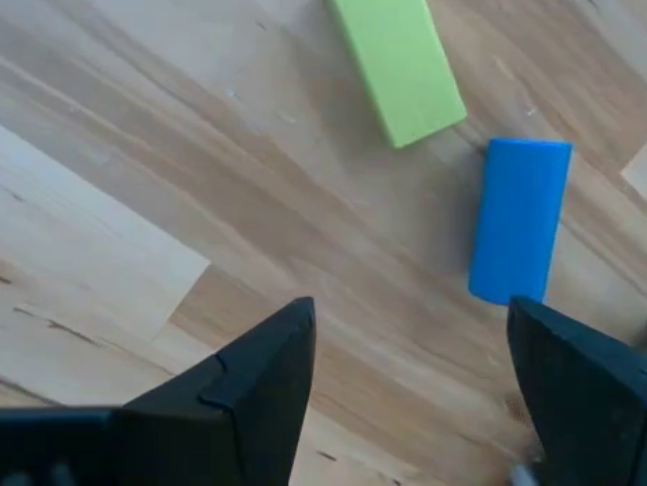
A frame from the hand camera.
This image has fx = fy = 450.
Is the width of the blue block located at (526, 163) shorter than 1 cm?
Nope.

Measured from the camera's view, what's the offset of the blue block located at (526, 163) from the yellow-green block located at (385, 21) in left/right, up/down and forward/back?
5.0 cm right, then 4.4 cm down, then 1.2 cm forward.

